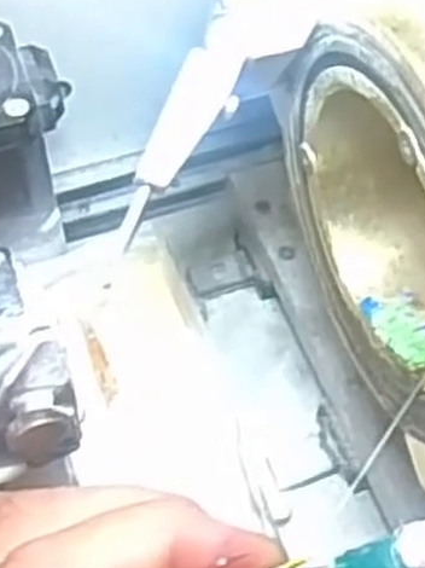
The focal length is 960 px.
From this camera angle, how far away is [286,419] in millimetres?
314

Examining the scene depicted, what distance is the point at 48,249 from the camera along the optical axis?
1.029ft

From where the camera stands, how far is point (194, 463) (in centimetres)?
30.3

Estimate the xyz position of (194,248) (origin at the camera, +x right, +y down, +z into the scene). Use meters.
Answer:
(-0.006, -0.013, 0.348)

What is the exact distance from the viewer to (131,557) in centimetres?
16.3

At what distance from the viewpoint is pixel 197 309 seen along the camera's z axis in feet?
1.087

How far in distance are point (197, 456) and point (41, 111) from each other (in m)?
0.115

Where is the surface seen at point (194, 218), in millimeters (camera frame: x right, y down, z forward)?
(-6, -24, 353)

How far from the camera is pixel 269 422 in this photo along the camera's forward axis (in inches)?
12.37

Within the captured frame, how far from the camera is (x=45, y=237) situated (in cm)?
31.0

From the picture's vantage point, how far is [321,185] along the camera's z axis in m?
0.226

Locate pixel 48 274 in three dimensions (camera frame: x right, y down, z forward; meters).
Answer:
(-0.052, -0.004, 0.318)

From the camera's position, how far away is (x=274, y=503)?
297 millimetres
